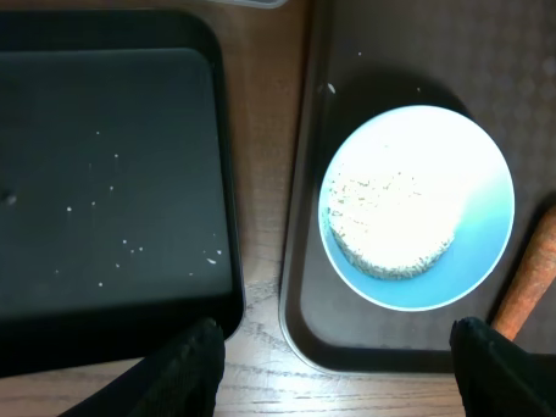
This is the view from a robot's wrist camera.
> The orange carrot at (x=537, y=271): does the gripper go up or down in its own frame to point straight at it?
Down.
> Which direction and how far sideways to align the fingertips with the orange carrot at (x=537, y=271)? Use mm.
141 mm right.
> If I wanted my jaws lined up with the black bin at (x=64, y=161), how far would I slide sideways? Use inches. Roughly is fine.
6 in left.
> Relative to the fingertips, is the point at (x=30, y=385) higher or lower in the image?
Lower.
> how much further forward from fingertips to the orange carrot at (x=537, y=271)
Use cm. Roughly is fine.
15 cm.
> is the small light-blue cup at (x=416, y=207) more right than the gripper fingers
Yes.
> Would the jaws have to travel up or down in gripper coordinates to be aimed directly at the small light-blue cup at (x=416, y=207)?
Down.
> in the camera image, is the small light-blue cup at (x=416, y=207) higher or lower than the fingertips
Higher.
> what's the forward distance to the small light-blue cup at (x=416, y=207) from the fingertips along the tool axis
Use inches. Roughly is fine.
7 in.
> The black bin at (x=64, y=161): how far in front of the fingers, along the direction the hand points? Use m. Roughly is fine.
0.15 m.
